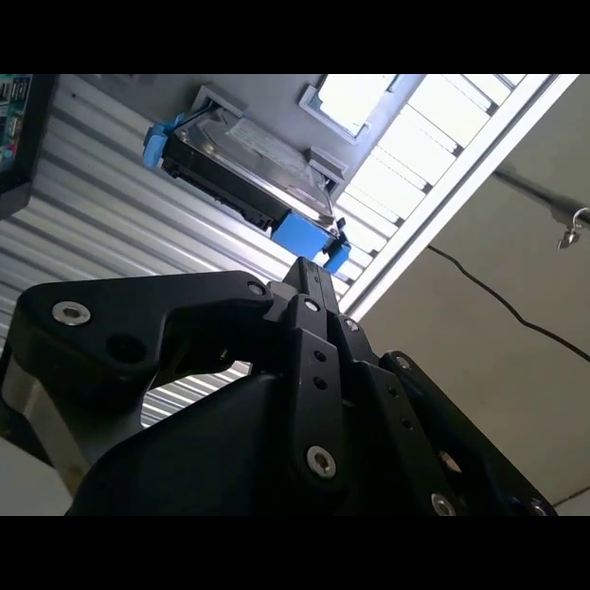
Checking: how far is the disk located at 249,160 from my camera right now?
Around 20 centimeters.
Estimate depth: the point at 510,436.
Around 182 centimeters.
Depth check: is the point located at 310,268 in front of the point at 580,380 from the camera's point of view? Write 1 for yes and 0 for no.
1
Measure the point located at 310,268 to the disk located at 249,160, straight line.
Around 9 centimeters.
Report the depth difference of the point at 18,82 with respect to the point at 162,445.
Around 21 centimeters.
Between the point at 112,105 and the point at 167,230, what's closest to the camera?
The point at 112,105.
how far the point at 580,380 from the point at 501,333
Around 49 centimeters.
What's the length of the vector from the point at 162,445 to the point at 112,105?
Around 33 centimeters.
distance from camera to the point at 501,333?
Around 146 centimeters.
